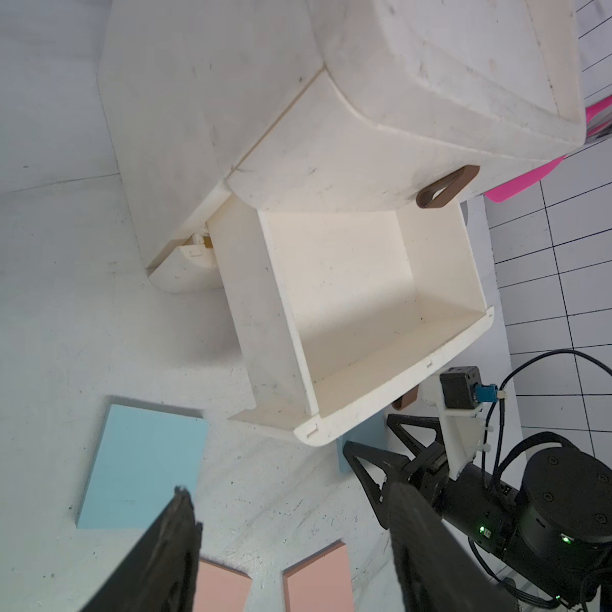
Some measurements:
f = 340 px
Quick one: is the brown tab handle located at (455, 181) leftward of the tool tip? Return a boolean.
false
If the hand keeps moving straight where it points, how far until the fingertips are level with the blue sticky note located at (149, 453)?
12.6 centimeters
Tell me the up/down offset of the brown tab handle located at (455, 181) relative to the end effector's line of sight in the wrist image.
up 5.6 centimeters
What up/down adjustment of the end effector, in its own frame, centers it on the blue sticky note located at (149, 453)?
down 12.6 centimeters
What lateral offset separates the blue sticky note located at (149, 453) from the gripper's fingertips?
left 10.5 centimeters
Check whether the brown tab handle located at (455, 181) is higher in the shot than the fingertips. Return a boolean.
true
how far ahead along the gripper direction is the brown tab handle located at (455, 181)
16.2 centimeters
